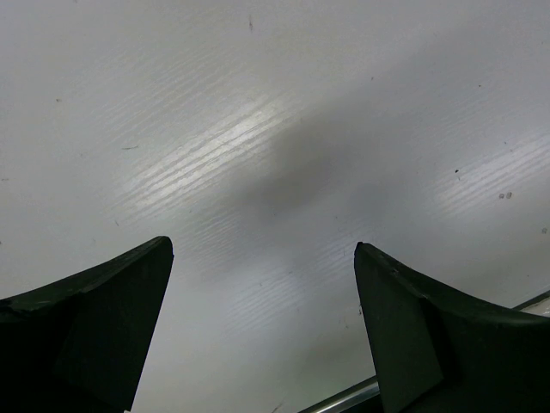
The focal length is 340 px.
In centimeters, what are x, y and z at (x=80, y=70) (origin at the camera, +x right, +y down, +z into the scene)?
(-13.1, -9.4, 22.4)

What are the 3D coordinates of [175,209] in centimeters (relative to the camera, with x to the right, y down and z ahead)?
(-7.1, 0.0, 24.1)

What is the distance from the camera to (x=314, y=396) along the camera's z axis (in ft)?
0.884

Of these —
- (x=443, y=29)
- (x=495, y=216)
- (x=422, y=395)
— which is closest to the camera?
(x=422, y=395)

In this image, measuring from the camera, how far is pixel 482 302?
0.083 m

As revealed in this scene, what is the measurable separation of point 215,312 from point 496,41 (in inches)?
10.60

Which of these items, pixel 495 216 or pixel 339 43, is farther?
pixel 495 216

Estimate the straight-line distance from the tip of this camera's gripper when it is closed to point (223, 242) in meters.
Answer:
0.101

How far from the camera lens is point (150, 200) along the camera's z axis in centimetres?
24.0

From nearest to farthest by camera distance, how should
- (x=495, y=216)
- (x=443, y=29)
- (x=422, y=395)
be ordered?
(x=422, y=395) < (x=443, y=29) < (x=495, y=216)

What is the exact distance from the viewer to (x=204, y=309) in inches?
10.06

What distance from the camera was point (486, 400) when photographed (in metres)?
0.062

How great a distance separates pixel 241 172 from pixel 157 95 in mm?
76

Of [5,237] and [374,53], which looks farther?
[5,237]

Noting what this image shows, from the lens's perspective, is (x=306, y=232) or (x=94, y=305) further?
(x=306, y=232)

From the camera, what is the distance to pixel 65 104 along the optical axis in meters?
0.229

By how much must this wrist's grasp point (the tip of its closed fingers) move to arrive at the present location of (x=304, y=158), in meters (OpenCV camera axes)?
(0.026, -0.052, 0.084)

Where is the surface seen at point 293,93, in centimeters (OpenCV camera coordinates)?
(1.2, -7.8, 22.5)

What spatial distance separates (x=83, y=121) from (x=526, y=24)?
300 millimetres

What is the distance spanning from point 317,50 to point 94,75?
150mm

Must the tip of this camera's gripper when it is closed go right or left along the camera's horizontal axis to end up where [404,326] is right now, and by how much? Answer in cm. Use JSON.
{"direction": "right", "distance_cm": 4.2}

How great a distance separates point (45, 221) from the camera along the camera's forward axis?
0.802 ft

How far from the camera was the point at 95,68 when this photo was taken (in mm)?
224

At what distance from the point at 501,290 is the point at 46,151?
34.6 cm

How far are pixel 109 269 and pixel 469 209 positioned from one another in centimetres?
23.4

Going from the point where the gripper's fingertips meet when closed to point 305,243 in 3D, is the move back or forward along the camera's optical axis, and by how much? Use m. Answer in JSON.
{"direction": "forward", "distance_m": 0.095}

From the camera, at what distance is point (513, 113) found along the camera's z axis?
226 mm
